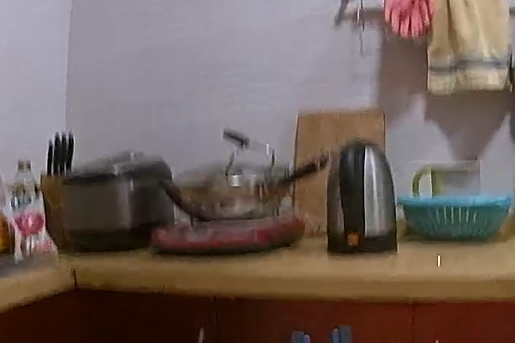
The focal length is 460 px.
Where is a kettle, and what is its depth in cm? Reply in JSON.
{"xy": [360, 198], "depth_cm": 89.6}
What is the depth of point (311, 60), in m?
1.30
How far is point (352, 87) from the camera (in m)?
1.29
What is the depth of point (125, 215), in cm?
104.4
